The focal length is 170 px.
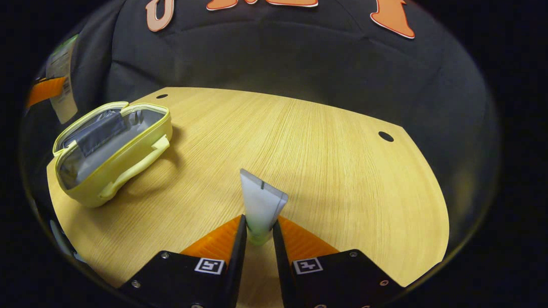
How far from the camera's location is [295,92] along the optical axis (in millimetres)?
531

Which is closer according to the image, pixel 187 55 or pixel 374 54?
pixel 374 54

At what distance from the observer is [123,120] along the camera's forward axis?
274mm

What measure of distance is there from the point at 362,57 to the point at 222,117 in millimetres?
476

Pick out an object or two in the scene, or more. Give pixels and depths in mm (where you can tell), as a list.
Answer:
- suitcase (109, 150)
- wooden table (316, 165): 303 mm
- small tube (261, 203): 120 mm

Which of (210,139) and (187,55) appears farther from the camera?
(187,55)

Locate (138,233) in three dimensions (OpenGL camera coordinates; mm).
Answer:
(-195, -137, -146)

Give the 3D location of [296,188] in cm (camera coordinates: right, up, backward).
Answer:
(3.7, -6.4, -25.8)

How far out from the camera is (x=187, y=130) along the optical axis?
0.358 m

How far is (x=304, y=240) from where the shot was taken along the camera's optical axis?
0.103 meters

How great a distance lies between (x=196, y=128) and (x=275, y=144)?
0.666 ft

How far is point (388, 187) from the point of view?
0.265 meters

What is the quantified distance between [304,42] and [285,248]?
542 mm

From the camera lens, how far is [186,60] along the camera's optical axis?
1.625 ft

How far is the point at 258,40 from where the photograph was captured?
15.70 inches

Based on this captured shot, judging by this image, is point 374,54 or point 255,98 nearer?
point 374,54

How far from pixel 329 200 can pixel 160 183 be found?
28.7 centimetres

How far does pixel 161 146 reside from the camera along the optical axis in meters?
0.229
